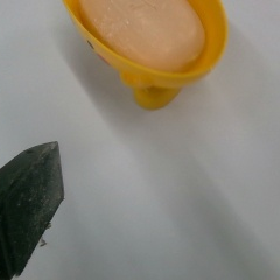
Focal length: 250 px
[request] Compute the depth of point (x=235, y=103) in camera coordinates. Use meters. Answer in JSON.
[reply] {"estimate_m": 0.17}
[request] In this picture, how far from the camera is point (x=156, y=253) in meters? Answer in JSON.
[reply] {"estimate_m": 0.14}
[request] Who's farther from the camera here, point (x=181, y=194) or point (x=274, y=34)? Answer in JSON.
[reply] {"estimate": "point (x=274, y=34)"}
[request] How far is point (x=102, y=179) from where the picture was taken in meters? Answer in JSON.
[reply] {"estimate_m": 0.16}
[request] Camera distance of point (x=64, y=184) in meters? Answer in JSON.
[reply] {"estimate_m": 0.16}
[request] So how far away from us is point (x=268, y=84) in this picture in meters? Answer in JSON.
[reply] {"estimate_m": 0.17}
